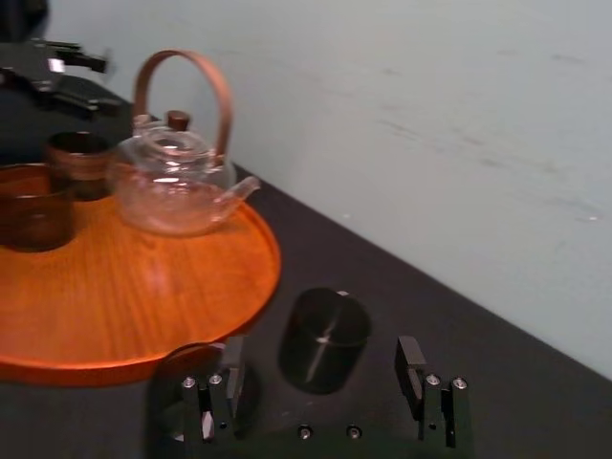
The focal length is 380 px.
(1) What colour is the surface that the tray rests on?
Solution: Black or very dark
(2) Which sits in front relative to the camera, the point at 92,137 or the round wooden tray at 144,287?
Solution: The round wooden tray at 144,287.
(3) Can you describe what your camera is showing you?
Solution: A clear teapot and cups sit on a round wooden tray on a dark surface, with more dark see-through cups near my gripper and a pale wall behind.
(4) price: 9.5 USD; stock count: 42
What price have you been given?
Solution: The price is 9.5 USD.
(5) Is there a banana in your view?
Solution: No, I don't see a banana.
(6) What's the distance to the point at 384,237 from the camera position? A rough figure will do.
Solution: 553 millimeters.
